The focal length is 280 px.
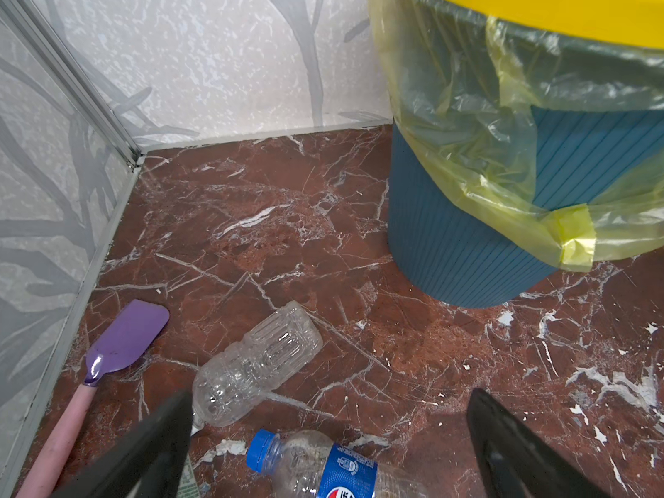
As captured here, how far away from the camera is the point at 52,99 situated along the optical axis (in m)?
0.423

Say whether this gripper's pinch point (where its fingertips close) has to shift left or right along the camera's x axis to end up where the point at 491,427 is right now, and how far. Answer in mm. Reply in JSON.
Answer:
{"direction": "right", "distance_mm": 47}

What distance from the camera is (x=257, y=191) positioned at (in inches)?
18.24

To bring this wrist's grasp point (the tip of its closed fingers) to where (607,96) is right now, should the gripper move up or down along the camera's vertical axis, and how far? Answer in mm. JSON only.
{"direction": "up", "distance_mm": 101}

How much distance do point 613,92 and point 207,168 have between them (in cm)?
52.3

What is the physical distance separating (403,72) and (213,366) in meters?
0.279

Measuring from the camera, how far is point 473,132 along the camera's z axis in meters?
0.155

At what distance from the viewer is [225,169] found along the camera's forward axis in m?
0.495

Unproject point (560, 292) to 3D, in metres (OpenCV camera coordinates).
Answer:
(0.283, 0.050, 0.349)

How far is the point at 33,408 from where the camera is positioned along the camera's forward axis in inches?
14.18

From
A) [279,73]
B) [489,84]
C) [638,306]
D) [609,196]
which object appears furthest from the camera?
[279,73]

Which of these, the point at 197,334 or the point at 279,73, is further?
the point at 279,73

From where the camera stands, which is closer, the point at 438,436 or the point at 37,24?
the point at 438,436

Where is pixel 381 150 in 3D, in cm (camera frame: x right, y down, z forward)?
(8.7, -16.5, 49.7)

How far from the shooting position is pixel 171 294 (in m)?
0.377

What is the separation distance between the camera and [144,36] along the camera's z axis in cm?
42.2

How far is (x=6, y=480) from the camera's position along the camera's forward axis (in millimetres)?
318

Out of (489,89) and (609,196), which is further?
(609,196)

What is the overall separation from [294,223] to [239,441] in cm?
26.6

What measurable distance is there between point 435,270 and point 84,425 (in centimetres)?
41.6

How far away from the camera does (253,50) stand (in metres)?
0.453

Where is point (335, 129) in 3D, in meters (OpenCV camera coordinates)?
(0.007, -0.214, 0.533)

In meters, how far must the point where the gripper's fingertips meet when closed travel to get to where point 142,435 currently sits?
0.054

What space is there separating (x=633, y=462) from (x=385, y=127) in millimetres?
512

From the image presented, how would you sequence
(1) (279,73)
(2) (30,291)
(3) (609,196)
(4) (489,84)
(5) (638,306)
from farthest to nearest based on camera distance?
(1) (279,73) > (2) (30,291) > (5) (638,306) > (3) (609,196) > (4) (489,84)

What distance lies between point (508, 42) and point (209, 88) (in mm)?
518

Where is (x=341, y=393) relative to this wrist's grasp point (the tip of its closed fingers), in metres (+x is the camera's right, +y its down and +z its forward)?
(0.011, 0.097, 0.210)
